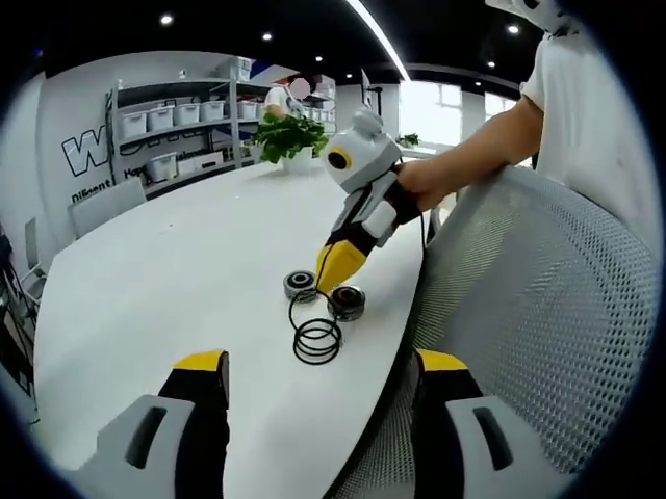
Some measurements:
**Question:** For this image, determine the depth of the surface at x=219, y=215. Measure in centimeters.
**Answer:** It's about 53.3 cm away.

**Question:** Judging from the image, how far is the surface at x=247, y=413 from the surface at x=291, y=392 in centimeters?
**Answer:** About 4.3 cm apart.

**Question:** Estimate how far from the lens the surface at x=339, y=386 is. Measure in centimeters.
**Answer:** The surface at x=339, y=386 sits about 16.2 cm away.

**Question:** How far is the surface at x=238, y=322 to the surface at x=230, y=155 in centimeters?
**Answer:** I get 305.4 cm.

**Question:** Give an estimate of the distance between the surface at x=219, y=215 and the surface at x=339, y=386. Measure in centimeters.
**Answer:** ~52.7 cm

